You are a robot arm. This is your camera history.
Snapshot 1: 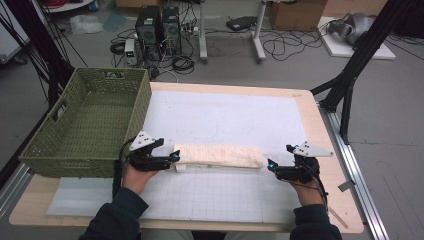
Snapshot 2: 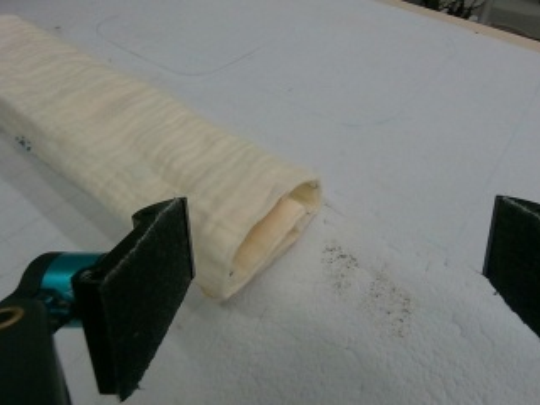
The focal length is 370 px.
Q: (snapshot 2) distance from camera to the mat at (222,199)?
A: ~16.1 centimeters
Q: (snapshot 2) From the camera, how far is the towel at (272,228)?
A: ~16.5 centimeters
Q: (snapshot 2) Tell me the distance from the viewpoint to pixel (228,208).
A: ~15.8 centimeters
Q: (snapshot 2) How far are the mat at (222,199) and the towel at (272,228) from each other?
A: ~2.6 centimeters
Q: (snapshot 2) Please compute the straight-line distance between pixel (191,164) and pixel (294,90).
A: ~12.3 centimeters
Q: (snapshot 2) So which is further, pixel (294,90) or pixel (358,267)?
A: pixel (294,90)
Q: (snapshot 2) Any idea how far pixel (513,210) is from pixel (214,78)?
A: ~23.9 centimeters
